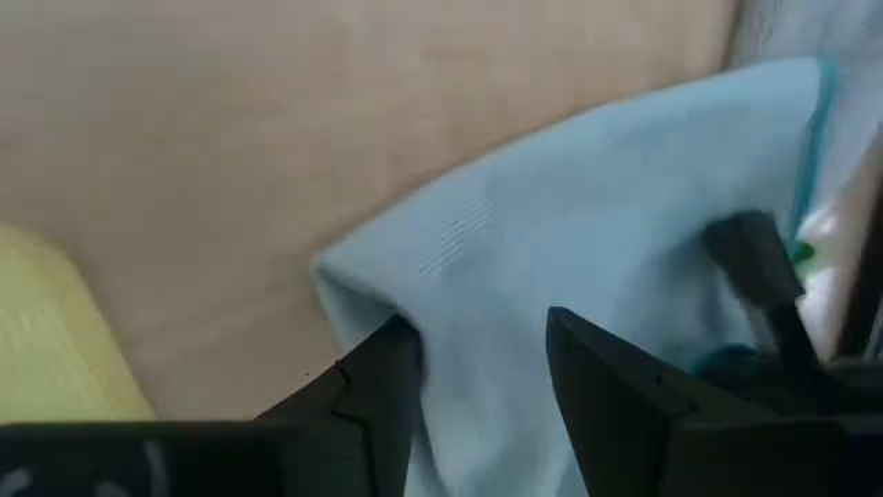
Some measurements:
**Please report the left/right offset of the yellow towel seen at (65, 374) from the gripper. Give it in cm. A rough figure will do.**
left: 8

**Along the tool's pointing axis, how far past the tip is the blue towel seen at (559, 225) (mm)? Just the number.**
39

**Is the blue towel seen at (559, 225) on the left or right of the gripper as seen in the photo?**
right

